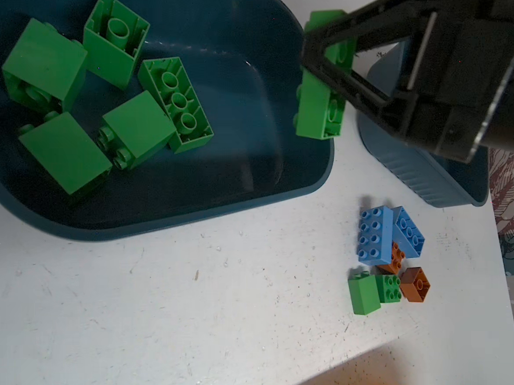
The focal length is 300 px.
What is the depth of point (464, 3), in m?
0.114
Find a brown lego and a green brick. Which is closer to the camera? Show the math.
Brown lego: at (414, 280), depth: about 39.4 cm
Green brick: at (45, 70), depth: about 17.5 cm
Comparison: 17.5 < 39.4
Closer: green brick
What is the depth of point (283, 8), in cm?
25.2
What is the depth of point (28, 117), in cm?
19.5
